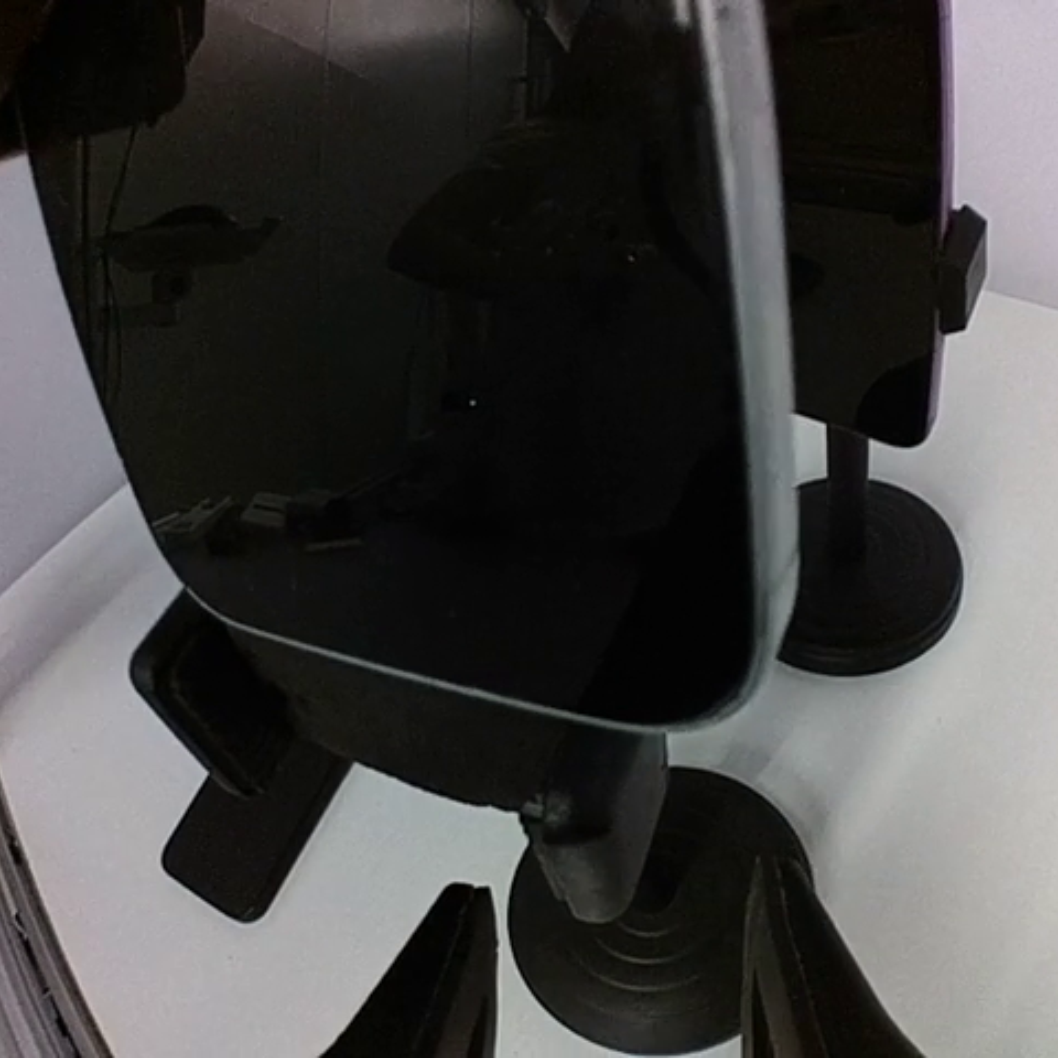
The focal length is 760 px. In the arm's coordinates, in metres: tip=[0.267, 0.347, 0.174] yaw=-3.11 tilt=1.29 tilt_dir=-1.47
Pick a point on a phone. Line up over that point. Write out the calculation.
Phone: at (430, 303)
Where the gripper would land: (595, 916)
Error right in the picture ≈ 0.006 m (as if seen from straight overhead; perspective puts the point's pixel left of the landing spot)
Error up in the picture ≈ 0.013 m
Picture right, in the arm's axes = (cos(yaw), sin(yaw)) = (cos(-3.11), sin(-3.11)) = (-1.000, -0.032)
Picture up, in the arm's axes = (-sin(yaw), cos(yaw)) = (0.032, -1.000)
Move = error right × picture right + error up × picture up = 0.006 × (-1.000, -0.032) + 0.013 × (0.032, -1.000) = (-0.006, -0.013) m
New position = tip + move = (0.267, 0.347) + (-0.006, -0.013) = (0.261, 0.334) m
Length of the move = √((-0.006)² + (-0.013)²) = 0.014 m
Lined up already (within 0.02 m)? 0.014 < 0.02, so yes
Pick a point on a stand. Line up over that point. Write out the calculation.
Stand: at (882, 563)
Where the gripper would land: (595, 916)
Error right in the picture ≈ 0.099 m
Error up in the picture ≈ 0.197 m
Picture right, in the arm's axes = (cos(yaw), sin(yaw)) = (cos(-3.11), sin(-3.11)) = (-1.000, -0.032)
Picture up, in the arm's axes = (-sin(yaw), cos(yaw)) = (0.032, -1.000)
Move = error right × picture right + error up × picture up = 0.099 × (-1.000, -0.032) + 0.197 × (0.032, -1.000) = (-0.093, -0.200) m
New position = tip + move = (0.267, 0.347) + (-0.093, -0.200) = (0.174, 0.147) m
Length of the move = √((-0.093)² + (-0.200)²) = 0.221 m
Lined up already (within 0.02 m)? 0.221 ≥ 0.02, so no
